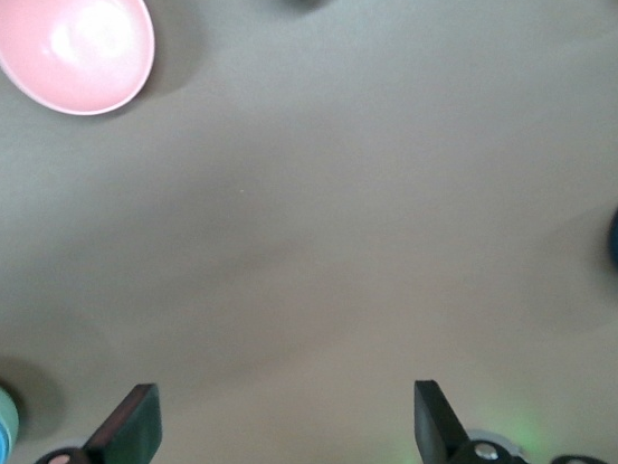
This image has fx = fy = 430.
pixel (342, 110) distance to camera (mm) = 458
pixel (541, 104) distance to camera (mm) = 468
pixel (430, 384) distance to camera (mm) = 142
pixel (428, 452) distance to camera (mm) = 130
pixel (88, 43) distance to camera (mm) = 410
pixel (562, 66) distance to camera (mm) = 455
